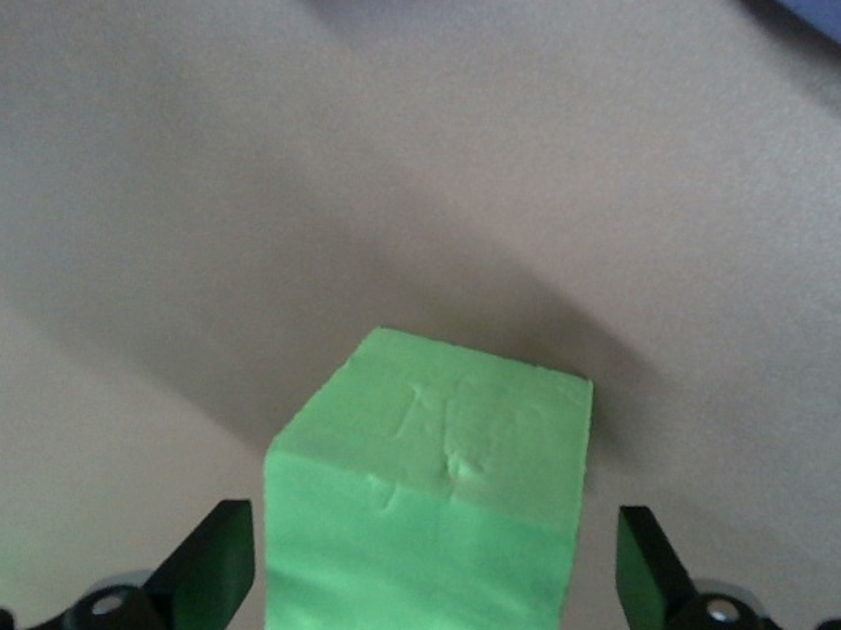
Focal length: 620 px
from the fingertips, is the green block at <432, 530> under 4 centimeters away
nope
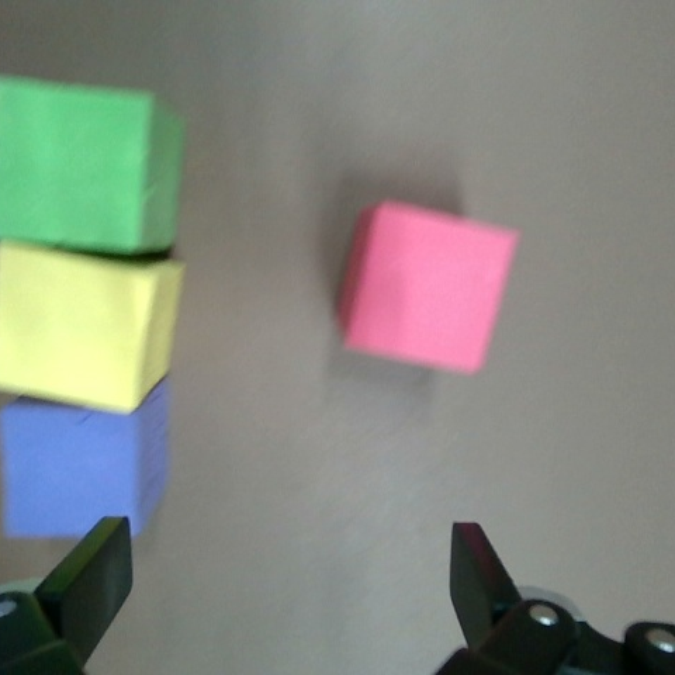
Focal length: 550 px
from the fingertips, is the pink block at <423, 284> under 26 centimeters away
yep
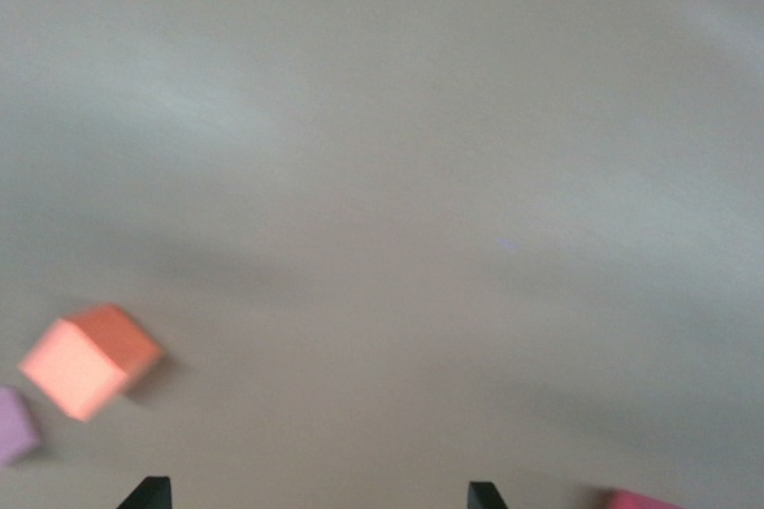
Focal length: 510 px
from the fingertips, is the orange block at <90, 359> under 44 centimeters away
yep
